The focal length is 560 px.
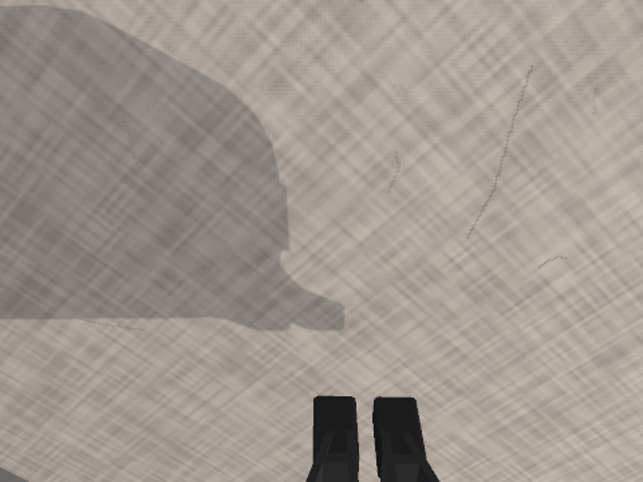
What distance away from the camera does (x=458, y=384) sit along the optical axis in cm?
15.3

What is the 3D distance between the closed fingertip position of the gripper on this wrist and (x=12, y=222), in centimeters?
9.0

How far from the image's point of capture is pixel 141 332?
5.59 inches

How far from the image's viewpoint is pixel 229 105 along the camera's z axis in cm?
11.1

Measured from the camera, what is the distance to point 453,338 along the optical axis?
0.474ft

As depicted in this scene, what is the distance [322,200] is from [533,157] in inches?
1.78

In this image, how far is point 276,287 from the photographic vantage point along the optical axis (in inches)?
5.32

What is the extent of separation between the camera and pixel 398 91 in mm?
111

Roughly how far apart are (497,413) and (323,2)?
0.119 m

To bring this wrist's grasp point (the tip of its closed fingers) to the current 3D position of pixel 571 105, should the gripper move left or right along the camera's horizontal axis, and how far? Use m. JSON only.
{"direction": "right", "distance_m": 0.040}

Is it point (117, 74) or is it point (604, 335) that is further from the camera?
point (604, 335)

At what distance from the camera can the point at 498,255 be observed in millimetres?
131

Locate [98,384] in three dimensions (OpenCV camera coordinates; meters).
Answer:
(-0.062, 0.040, 0.152)

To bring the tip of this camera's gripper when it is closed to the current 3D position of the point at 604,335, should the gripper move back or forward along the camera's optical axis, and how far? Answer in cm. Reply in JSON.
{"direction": "forward", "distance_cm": 1.9}

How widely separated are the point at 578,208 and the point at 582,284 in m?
0.022

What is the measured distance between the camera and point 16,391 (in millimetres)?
153

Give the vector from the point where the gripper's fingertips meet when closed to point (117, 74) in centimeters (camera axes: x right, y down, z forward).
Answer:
(-5.0, -7.0, -1.9)

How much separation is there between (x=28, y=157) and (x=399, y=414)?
0.316ft

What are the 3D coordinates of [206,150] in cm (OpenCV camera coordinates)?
(-2.4, -1.9, 11.6)

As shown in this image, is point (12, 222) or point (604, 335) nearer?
point (12, 222)

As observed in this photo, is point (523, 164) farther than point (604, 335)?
No

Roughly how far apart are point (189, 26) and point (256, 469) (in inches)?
5.12

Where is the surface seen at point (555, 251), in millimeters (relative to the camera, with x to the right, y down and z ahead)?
(54, 2, 131)

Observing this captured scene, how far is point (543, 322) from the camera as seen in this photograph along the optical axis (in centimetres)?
14.2

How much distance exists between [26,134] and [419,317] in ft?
0.326
